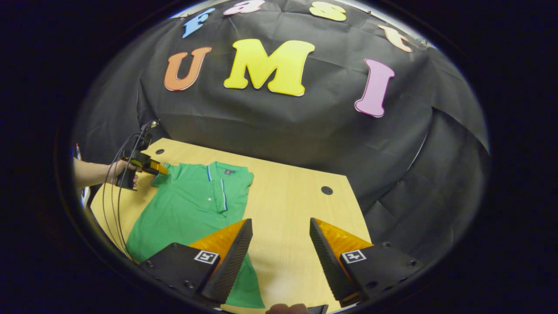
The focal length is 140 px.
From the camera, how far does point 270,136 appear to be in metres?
0.60

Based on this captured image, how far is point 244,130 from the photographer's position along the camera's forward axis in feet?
1.96

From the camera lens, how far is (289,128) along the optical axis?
1.870 ft

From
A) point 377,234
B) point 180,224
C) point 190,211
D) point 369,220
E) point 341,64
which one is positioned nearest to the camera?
point 180,224

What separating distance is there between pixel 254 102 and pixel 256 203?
436 millimetres

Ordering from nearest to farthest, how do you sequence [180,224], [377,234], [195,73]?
[180,224] → [195,73] → [377,234]

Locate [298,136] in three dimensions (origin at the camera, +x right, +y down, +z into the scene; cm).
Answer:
(8.2, -11.7, 58.6)

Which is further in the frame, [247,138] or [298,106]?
[247,138]

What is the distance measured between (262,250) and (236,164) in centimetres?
42.3

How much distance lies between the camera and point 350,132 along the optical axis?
539 millimetres

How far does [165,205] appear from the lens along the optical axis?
0.30 metres

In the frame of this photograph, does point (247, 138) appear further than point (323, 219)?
Yes

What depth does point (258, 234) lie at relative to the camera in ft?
1.04

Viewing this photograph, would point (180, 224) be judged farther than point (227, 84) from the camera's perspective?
No

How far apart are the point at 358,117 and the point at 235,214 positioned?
0.60 metres

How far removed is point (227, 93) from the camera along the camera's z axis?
509mm

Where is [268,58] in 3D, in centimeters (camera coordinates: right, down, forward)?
(-4.6, -46.5, 41.2)

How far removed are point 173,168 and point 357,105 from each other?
2.668 ft

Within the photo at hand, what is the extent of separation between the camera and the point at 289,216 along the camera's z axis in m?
0.39

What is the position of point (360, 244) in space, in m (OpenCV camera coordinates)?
(0.064, 0.075, 0.078)

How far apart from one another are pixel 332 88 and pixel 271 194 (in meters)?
0.51

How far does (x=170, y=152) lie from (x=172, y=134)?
0.17 m

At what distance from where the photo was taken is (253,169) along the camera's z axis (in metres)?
0.59
